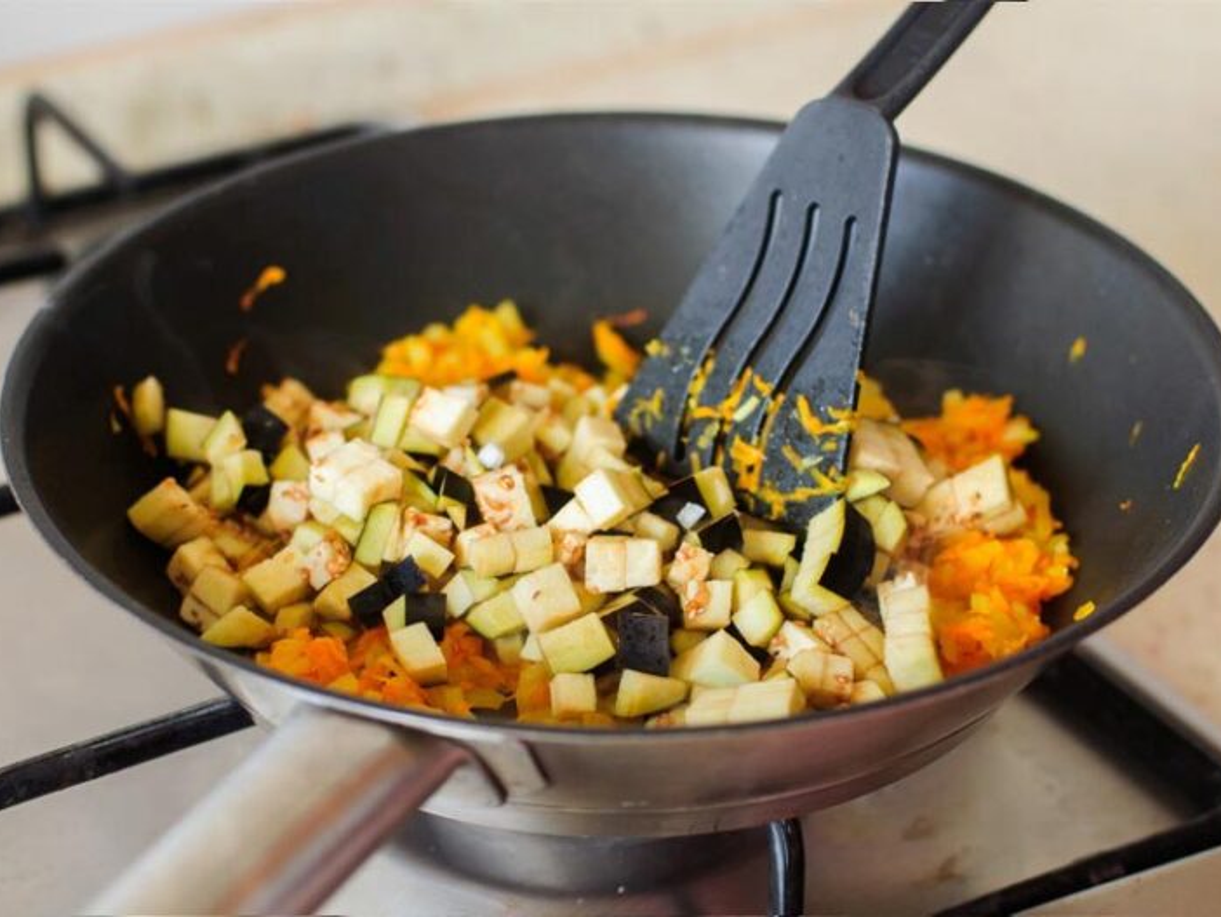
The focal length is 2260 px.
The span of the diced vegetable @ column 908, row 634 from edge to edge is 1 cm.
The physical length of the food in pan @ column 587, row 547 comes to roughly 22 cm.
